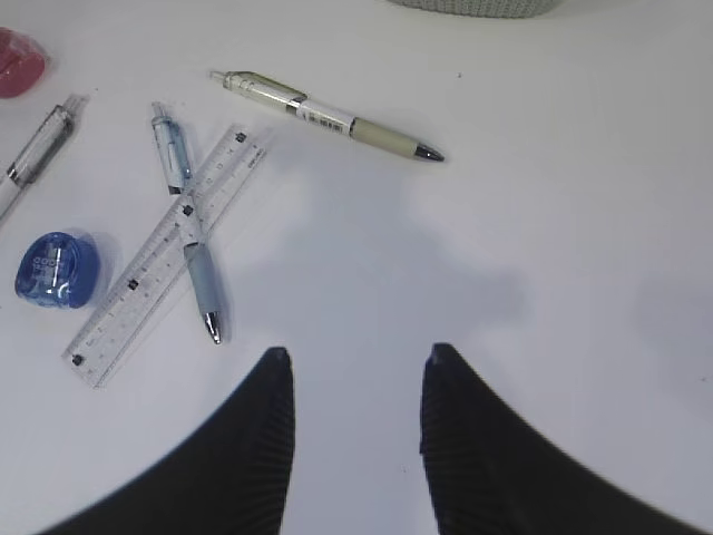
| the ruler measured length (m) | 0.161 |
